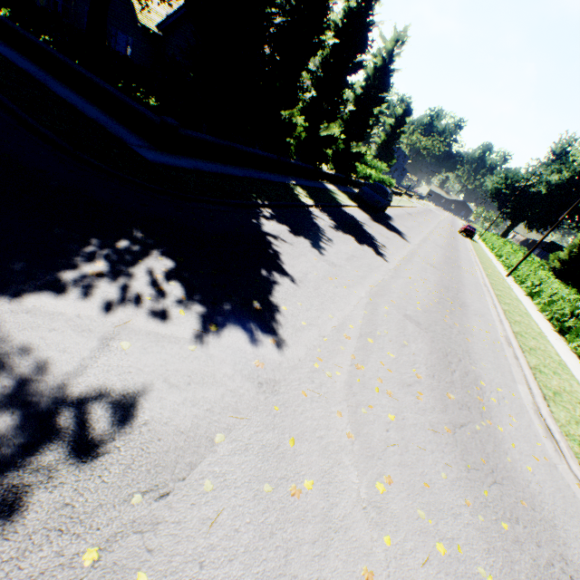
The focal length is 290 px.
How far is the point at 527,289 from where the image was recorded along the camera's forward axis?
2017 cm

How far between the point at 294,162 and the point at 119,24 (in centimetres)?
1726

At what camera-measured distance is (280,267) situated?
627 cm

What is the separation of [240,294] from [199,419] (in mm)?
2324

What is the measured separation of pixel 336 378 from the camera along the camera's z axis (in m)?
4.14

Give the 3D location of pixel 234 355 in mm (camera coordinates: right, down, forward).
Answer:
(-698, 823, 3631)

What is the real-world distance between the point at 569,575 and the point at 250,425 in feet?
12.9

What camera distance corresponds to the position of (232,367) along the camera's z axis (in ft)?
11.4

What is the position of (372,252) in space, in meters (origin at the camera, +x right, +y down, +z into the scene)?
(3.14, -1.42, 10.98)

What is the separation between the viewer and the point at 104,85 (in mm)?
9891

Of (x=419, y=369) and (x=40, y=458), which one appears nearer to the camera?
(x=40, y=458)

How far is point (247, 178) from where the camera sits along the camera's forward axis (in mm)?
11289

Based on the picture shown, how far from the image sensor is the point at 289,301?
209 inches

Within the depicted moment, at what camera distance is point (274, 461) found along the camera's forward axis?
9.08 feet

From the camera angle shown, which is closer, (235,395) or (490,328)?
(235,395)

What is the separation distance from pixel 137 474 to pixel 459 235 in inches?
1778

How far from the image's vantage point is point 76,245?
157 inches

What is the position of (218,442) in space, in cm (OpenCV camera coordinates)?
(-66, 141, 269)

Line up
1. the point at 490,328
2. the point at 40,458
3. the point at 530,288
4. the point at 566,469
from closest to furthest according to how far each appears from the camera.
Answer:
the point at 40,458 → the point at 566,469 → the point at 490,328 → the point at 530,288

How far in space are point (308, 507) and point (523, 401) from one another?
6.21 meters

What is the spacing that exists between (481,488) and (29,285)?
5.86m

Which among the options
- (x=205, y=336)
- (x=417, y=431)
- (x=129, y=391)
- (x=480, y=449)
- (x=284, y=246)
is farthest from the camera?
(x=284, y=246)

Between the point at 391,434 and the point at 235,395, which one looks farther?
the point at 391,434
